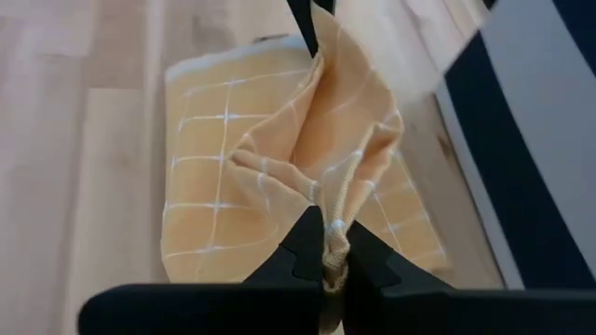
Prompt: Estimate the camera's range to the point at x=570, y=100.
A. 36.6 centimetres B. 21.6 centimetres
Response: B

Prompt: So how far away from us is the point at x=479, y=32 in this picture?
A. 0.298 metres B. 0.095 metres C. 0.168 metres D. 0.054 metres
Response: A

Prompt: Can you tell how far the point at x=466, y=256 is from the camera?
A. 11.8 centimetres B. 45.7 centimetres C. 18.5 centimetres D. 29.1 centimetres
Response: D

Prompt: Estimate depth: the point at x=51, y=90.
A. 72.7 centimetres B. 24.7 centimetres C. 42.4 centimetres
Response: B

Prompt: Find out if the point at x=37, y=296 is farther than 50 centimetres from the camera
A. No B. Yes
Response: A

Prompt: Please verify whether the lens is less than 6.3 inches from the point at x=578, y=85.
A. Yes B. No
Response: B

